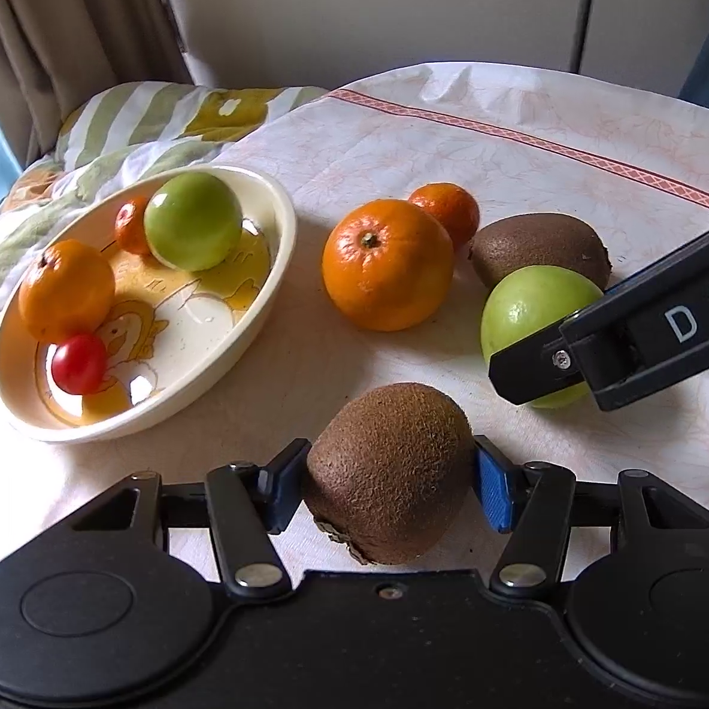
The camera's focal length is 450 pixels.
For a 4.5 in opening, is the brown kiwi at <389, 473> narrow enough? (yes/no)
yes
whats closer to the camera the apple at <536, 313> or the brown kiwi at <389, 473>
the brown kiwi
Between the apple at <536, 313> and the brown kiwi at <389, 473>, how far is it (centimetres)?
7.6 cm
